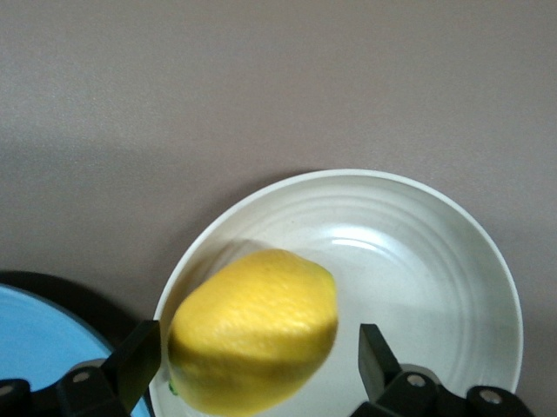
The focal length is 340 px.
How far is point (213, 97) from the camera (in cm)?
17.7
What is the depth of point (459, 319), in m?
0.19
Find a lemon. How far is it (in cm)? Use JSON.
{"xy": [253, 329], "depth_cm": 12.3}
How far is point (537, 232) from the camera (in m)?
0.20
